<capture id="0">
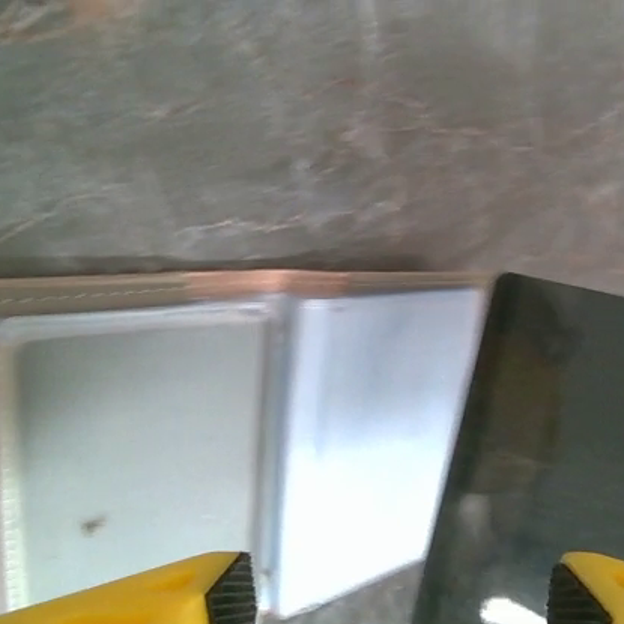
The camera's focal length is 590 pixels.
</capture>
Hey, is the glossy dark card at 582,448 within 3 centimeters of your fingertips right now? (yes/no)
No

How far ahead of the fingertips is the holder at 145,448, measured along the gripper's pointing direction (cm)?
The holder at 145,448: 3.2 centimeters.

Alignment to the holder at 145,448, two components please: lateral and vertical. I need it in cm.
5.3 centimeters left and 0.2 centimeters up should do it.

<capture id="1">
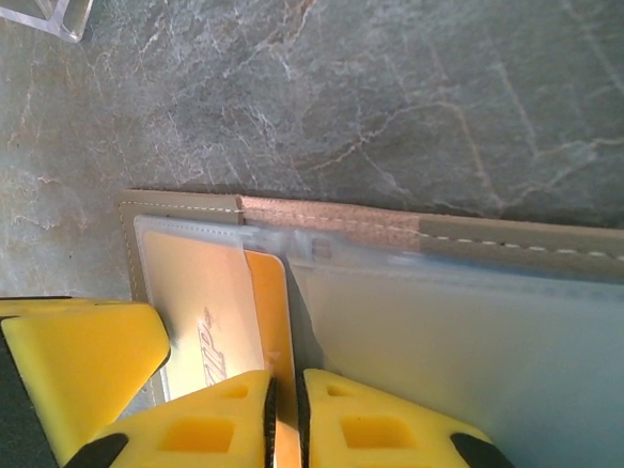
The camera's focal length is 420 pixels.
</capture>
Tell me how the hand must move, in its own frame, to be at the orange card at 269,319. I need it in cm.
Shift 0.4 centimeters left, 1.5 centimeters up and 0.5 centimeters forward.

